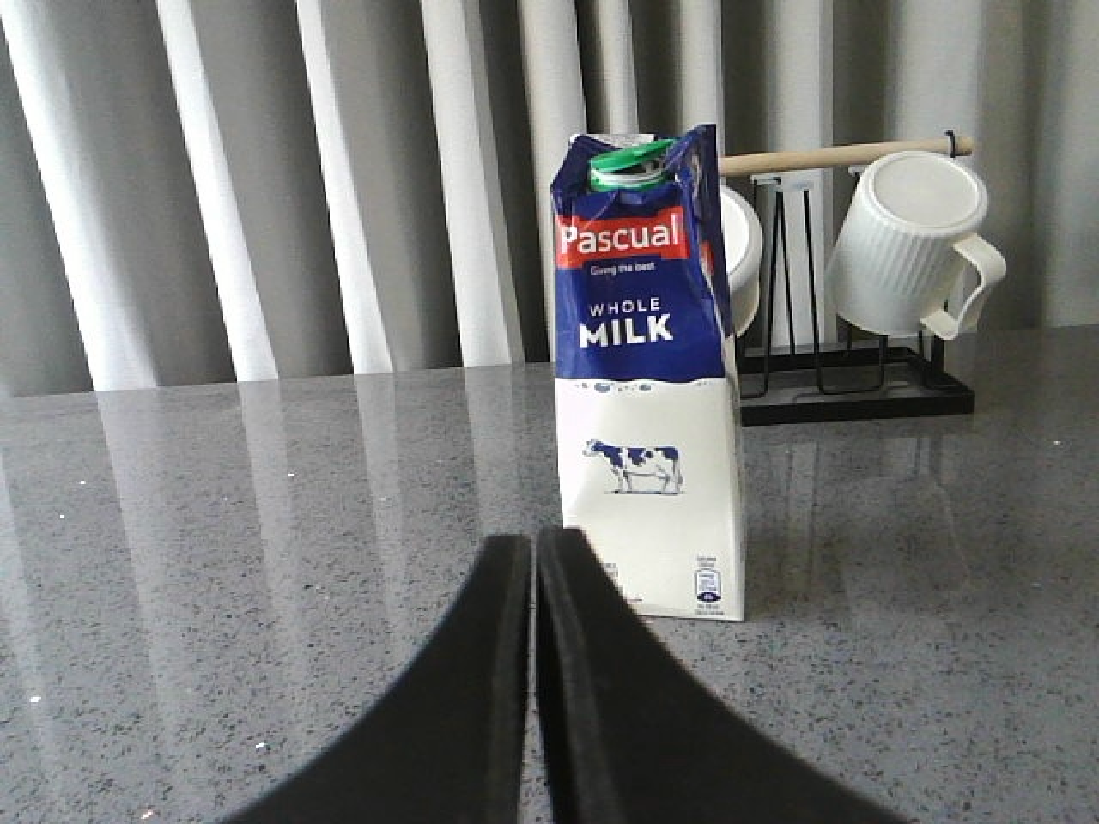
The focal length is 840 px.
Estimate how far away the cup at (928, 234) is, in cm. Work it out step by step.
True size ≈ 11.7 cm
Edges: (893, 334), (955, 162)
Size in the image = √((955 − 893)² + (334 − 162)²) = 183 px
Depth = focal length × true size / size in the image = 840 × 11.7 / 183 = 53.7 cm
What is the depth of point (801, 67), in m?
0.711
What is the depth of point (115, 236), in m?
0.792
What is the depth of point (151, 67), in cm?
78.7
